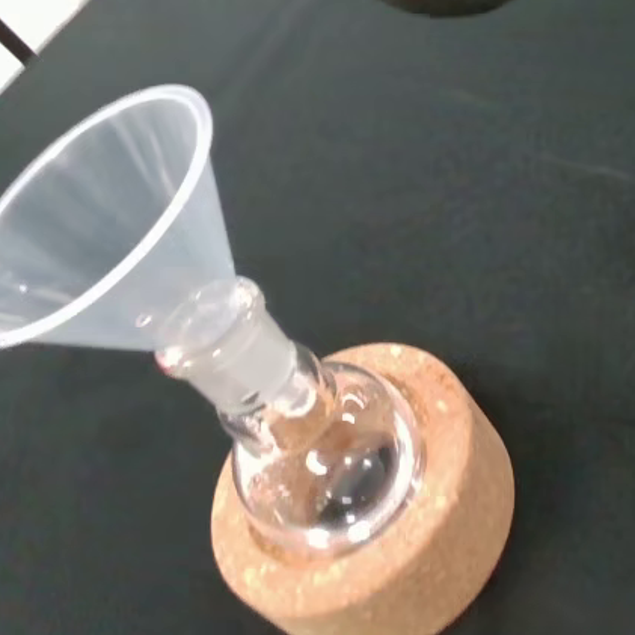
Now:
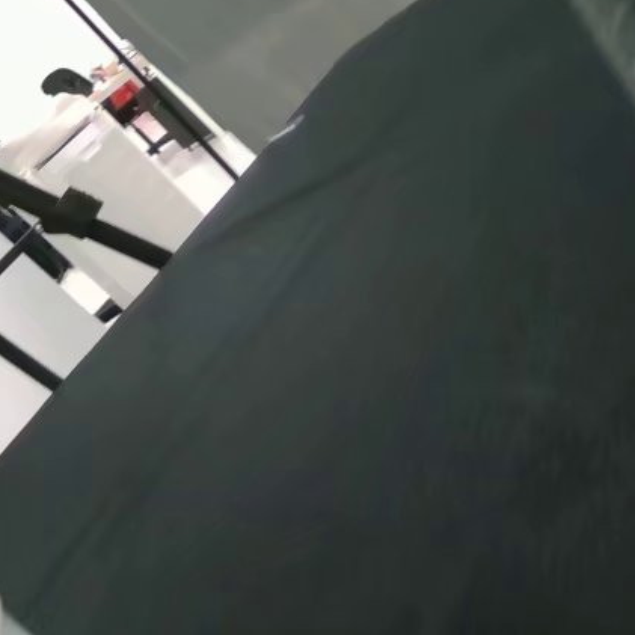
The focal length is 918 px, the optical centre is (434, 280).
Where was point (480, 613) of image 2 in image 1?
[564, 349]
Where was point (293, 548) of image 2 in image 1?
[370, 266]
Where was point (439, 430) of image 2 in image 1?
[516, 190]
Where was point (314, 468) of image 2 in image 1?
[383, 198]
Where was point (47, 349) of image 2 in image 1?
out of view
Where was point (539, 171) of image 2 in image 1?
out of view
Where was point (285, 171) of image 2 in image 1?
out of view
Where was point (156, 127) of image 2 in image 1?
out of view
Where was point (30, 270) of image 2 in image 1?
out of view
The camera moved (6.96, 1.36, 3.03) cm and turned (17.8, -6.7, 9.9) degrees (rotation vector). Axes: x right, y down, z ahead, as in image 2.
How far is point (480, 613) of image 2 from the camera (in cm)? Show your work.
In image 1: (564, 349)
Lens distortion: small
Without the rotation = (564, 349) rotated by (-17.8, 6.7, -9.9) degrees = (727, 621)
Shift in x = 727 - 480 = 247 px
Pixels from centre = 727 - 434 = 293 px
Depth = (focal length * move right - pixels from centre * move ahead) / shift = (918 * 6.96 - 293 * 3.03) / 247 = (6389.28 - 887.79) / 247 = 5501.49 / 247 = 22.3 cm
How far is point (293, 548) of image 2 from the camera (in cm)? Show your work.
In image 1: (370, 266)
Lens distortion: small
Without the rotation = (370, 266) rotated by (-17.8, 6.7, -9.9) degrees = (501, 560)
Shift in x = 501 - 293 = 208 px
Pixels from centre = 501 - 434 = 67 px
Depth = (focal length * move right - pixels from centre * move ahead) / shift = (918 * 6.96 - 67 * 3.03) / 208 = (6389.28 - 203.01) / 208 = 6186.27 / 208 = 29.7 cm
